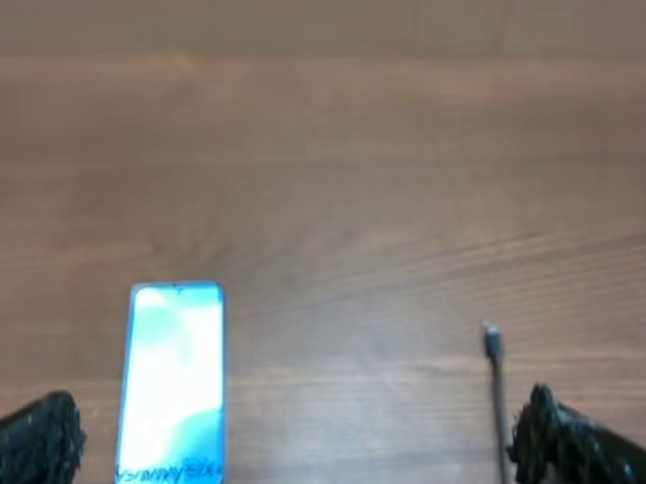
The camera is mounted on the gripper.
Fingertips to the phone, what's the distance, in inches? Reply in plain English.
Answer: Around 11.1 inches, I'd say.
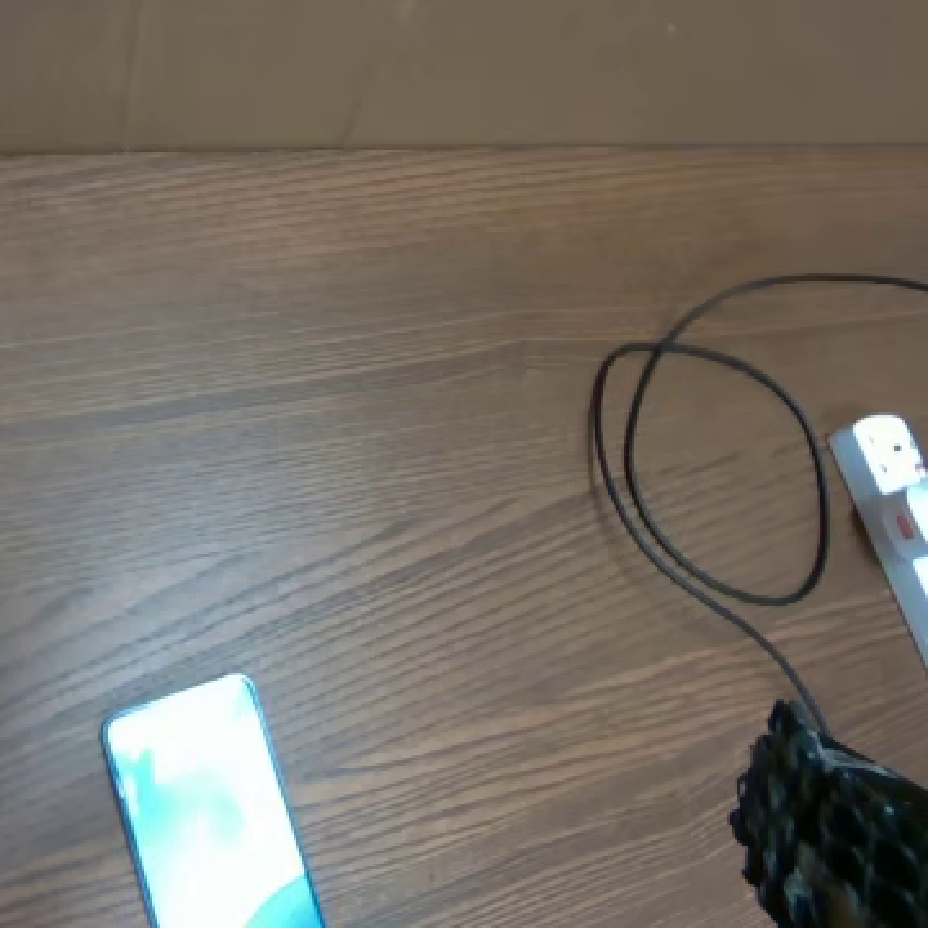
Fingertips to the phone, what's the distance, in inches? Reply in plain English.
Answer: Around 13.4 inches, I'd say.
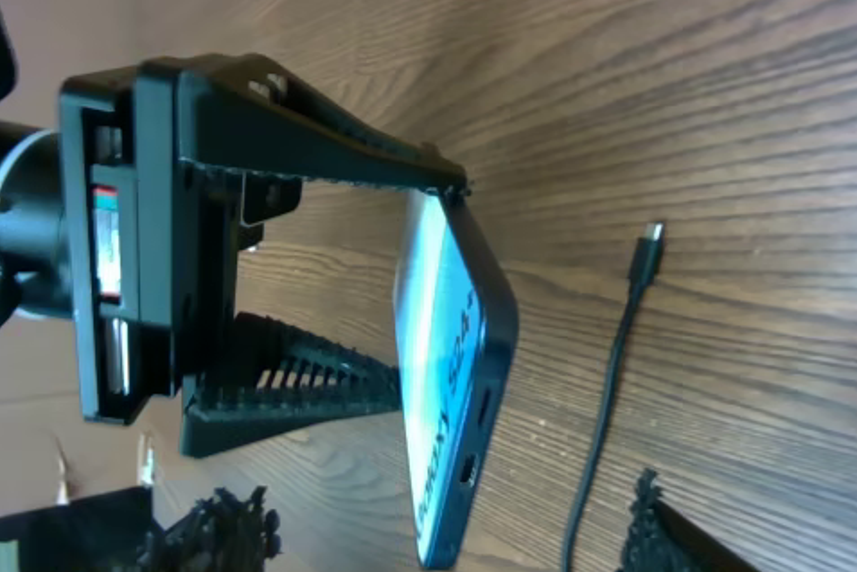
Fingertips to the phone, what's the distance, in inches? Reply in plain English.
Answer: Around 1.1 inches, I'd say.
